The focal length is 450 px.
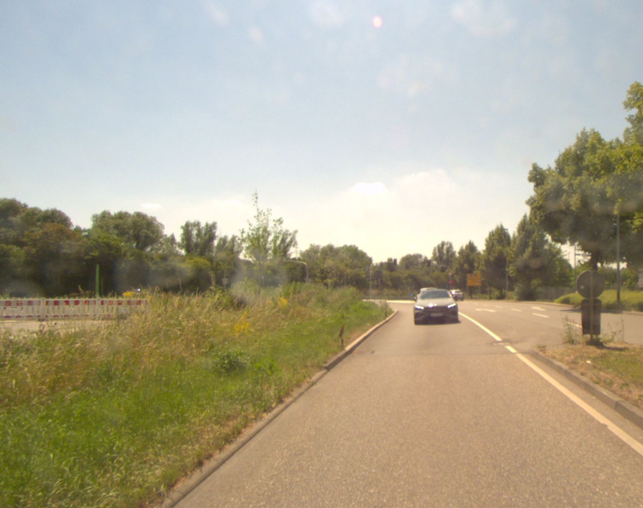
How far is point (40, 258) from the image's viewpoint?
66.1 metres

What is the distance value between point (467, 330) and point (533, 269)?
27.1 m

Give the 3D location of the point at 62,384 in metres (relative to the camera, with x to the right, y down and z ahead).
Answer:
(-2.80, 1.51, 5.83)

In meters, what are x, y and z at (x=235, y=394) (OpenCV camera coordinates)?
(-1.13, 2.01, 6.73)

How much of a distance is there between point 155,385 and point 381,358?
5182mm

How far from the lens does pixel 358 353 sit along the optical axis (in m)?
11.1

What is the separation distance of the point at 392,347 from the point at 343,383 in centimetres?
469

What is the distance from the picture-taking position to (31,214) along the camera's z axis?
89280 millimetres

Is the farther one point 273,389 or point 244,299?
point 244,299

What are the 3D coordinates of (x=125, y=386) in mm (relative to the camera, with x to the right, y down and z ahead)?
(-2375, 1718, 6385)

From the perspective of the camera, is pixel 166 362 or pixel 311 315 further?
pixel 311 315

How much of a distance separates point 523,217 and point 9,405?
140 ft

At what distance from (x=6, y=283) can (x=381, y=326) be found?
63.6 m

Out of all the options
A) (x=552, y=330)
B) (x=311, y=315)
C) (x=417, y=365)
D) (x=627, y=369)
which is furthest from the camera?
(x=311, y=315)

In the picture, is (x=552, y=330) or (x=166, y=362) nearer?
(x=166, y=362)

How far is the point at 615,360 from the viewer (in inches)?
288

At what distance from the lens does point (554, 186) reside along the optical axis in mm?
22487

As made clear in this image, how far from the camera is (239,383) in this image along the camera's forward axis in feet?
24.3

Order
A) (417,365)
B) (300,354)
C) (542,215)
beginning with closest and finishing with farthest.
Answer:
(417,365)
(300,354)
(542,215)

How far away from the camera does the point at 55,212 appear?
9277 cm

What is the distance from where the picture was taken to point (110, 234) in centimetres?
7433

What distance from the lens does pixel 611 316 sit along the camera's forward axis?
57.2 ft

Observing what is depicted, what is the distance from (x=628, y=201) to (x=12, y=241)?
298 feet
